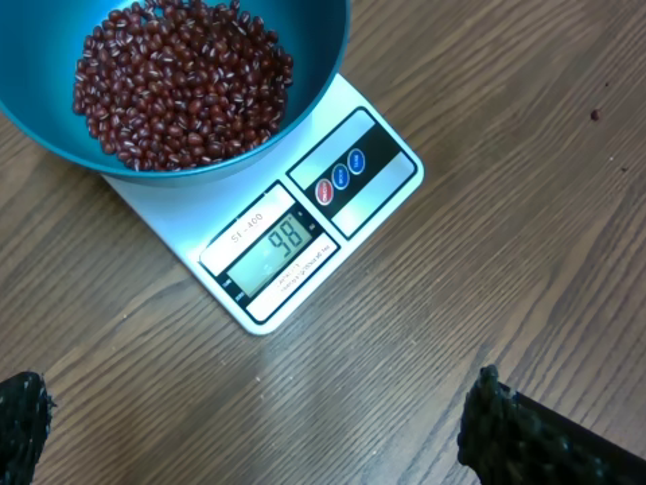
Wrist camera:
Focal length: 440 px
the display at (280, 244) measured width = 2 cm
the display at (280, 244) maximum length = 5 cm
